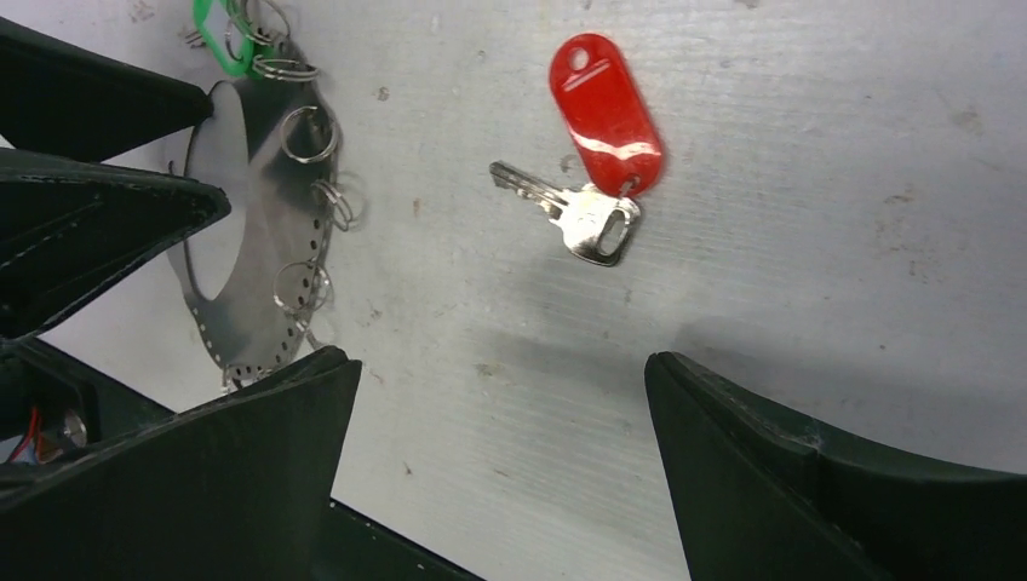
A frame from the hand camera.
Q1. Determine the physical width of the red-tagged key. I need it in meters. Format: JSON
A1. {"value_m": 0.022}

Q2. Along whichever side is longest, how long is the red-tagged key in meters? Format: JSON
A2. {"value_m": 0.049}

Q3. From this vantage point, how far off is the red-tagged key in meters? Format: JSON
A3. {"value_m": 0.150}

